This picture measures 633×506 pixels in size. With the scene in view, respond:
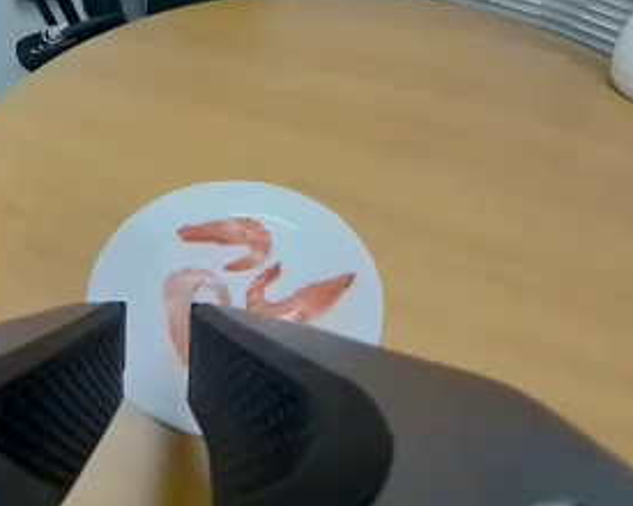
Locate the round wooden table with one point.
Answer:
[525, 221]

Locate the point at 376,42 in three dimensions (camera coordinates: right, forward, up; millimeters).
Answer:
(103, 452, 279)

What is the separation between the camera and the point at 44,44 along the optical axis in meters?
0.980

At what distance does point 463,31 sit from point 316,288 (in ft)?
1.809

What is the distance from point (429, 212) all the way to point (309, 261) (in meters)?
0.099

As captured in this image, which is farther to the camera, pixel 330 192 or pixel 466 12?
pixel 466 12

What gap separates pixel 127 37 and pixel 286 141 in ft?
1.267

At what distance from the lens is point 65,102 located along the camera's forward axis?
283 mm

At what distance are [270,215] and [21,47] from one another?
67.90 inches

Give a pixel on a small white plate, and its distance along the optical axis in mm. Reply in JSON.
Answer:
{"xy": [339, 235], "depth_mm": 216}

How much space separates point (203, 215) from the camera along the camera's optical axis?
0.212 meters

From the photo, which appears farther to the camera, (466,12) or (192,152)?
(466,12)

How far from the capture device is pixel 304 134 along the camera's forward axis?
0.959 feet

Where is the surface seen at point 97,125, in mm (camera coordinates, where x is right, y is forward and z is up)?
(-199, 264, 113)

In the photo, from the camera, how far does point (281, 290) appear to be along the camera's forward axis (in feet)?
0.627

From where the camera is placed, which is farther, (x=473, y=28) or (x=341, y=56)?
(x=473, y=28)

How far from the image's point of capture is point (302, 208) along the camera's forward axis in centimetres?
22.5

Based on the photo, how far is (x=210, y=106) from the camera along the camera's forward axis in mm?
305

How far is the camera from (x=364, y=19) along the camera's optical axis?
1.711ft
